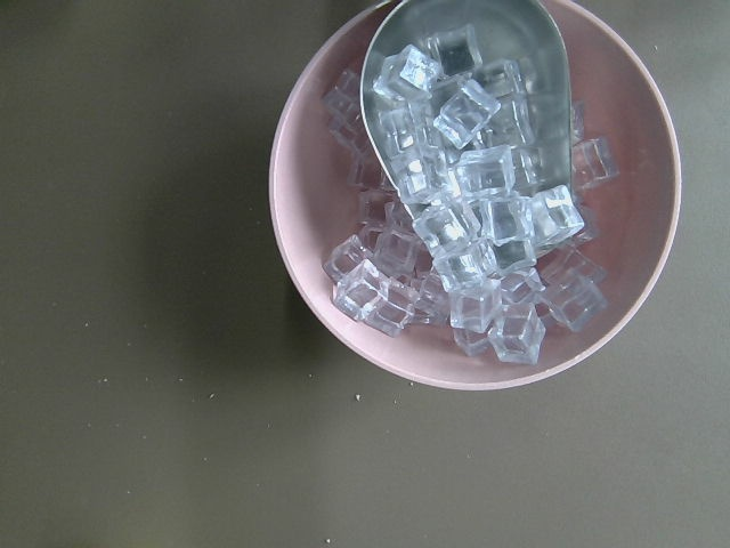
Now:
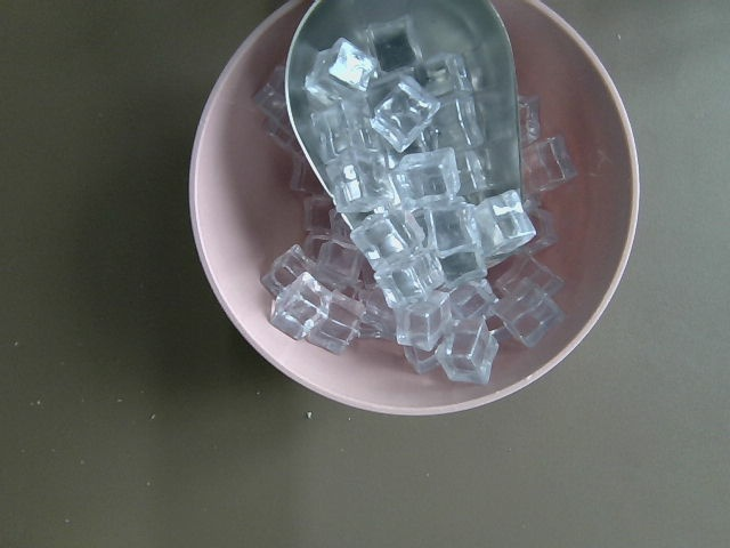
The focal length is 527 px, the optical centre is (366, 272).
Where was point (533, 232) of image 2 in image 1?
[582, 224]
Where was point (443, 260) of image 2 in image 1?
[497, 249]
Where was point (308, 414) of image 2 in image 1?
[357, 397]
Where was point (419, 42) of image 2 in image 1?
[478, 49]
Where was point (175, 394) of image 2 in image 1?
[232, 375]
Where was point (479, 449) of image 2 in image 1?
[518, 434]
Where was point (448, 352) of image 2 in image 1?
[499, 334]
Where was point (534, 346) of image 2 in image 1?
[579, 331]
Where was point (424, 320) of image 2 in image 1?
[479, 304]
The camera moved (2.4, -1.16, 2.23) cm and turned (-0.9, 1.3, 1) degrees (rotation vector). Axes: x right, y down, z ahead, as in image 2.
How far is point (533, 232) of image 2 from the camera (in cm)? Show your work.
Same point in image 1: (582, 224)
Lens distortion: small
Without the rotation = (582, 224) rotated by (0.9, -1.3, -1) degrees = (568, 212)
Parallax in x = 568 - 533 = 35 px
Pixels from centre = 568 - 366 = 202 px
Depth = (focal length * move right - pixels from centre * move ahead) / parallax = (527 * 2.4 - 202 * 2.23) / 35 = (1264.8 - 450.46) / 35 = 814.34 / 35 = 23.3 cm
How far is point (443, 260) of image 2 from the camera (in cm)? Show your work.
Same point in image 1: (497, 249)
Lens distortion: small
Without the rotation = (497, 249) rotated by (0.9, -1.3, -1) degrees = (484, 239)
Parallax in x = 484 - 443 = 41 px
Pixels from centre = 484 - 366 = 118 px
Depth = (focal length * move right - pixels from centre * move ahead) / parallax = (527 * 2.4 - 118 * 2.23) / 41 = (1264.8 - 263.14) / 41 = 1001.66 / 41 = 24.4 cm
